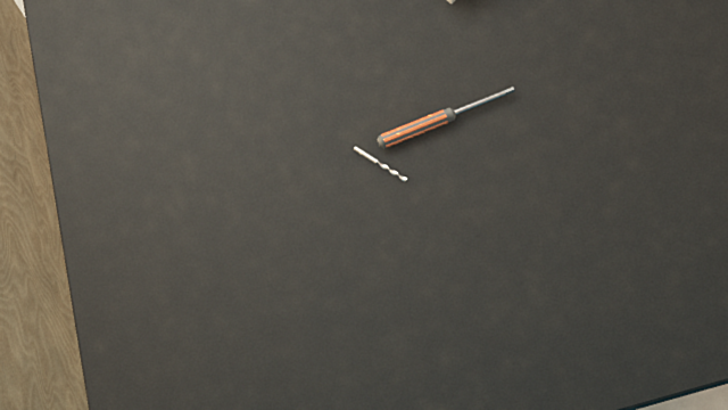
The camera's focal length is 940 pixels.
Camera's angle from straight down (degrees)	21
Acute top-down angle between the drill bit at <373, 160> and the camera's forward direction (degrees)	52
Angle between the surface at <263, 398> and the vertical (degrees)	90
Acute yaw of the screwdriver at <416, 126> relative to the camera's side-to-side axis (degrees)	23
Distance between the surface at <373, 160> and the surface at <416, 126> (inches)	2
